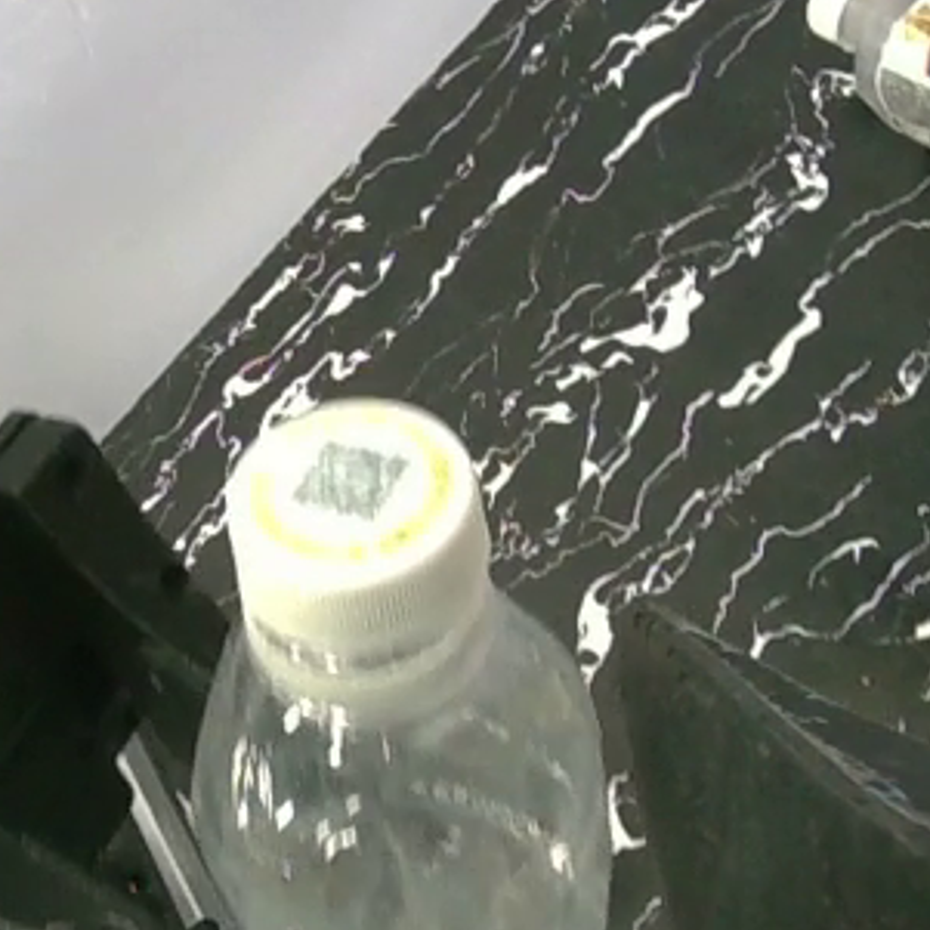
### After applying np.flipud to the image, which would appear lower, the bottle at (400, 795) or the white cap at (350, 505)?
the white cap

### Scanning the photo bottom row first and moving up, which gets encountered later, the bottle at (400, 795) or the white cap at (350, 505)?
the white cap

